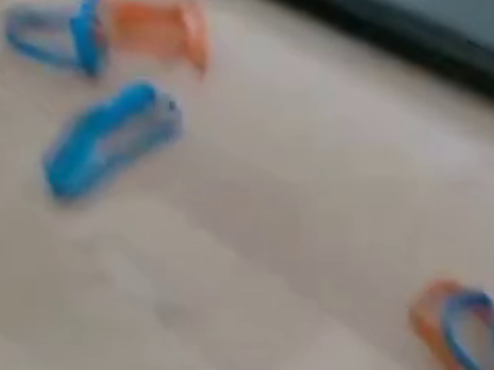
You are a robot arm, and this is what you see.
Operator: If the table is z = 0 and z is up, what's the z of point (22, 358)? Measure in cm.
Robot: 0.0
